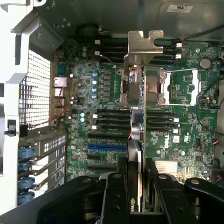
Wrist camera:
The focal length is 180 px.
Input: Estimate the real-world distance between the processor socket at 152,88 and the spot at pixel 89,214. A rough figure will do.
Output: ~27 cm
Input: What's the distance to the processor socket at 152,88 from the camera position? A rough figure will do.
Output: ~34 cm
Input: Need the farther of the spot at pixel 73,32 and the spot at pixel 141,6 from the camera.
Output: the spot at pixel 73,32
Input: what is distance of the spot at pixel 69,140 to the camera
A rough figure will do.
Output: ~36 cm
Input: Is it more than 55 cm from the camera to the spot at pixel 148,117? Yes or no?
Output: no
Input: Depth reading at the spot at pixel 63,56? A rough figure will do.
Output: ~35 cm
Input: depth of the spot at pixel 89,214
A rough figure will do.
Output: ~10 cm
